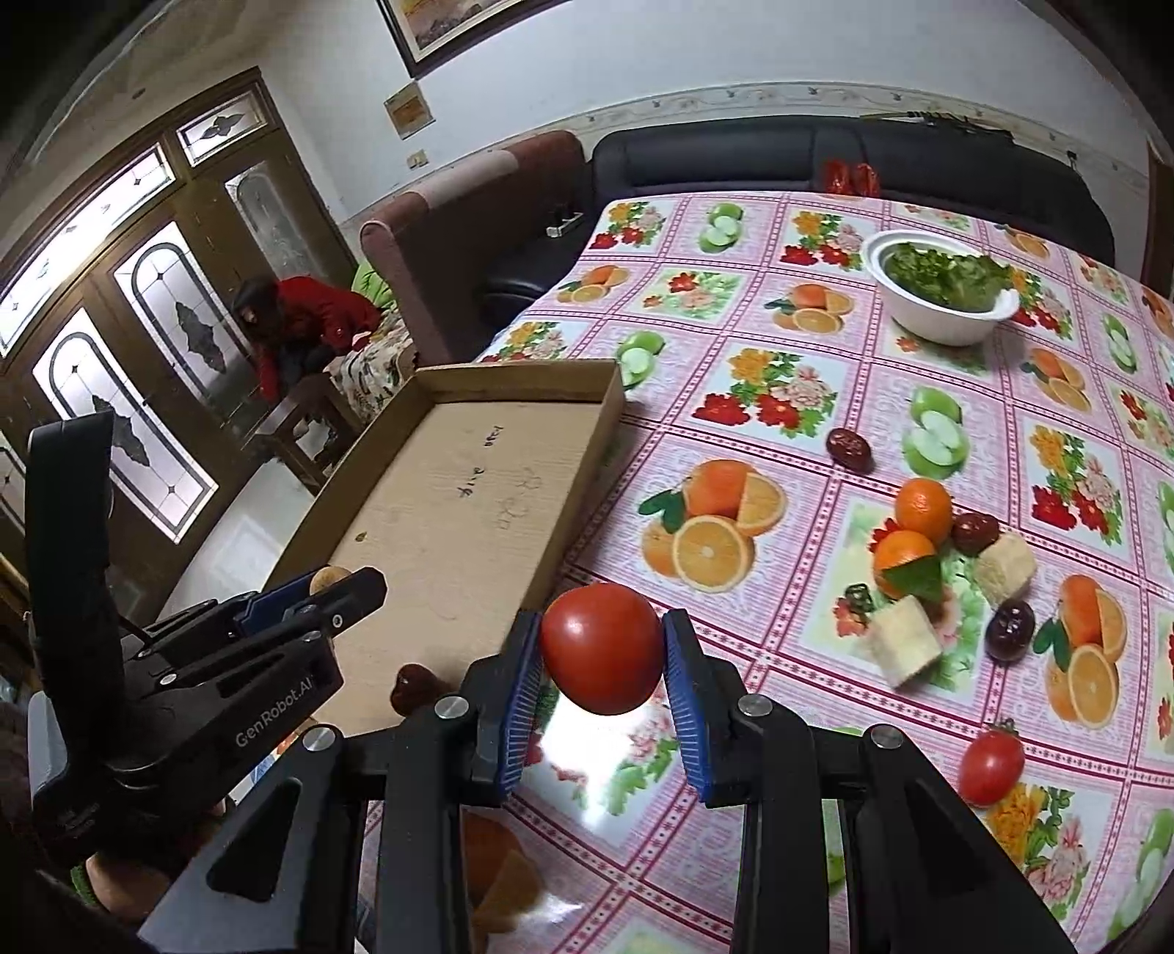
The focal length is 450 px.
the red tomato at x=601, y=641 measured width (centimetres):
3.0
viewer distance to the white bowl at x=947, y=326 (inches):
9.7
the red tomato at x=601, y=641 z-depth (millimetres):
105
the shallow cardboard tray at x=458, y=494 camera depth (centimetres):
31.7
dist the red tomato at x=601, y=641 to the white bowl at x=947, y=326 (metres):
0.344
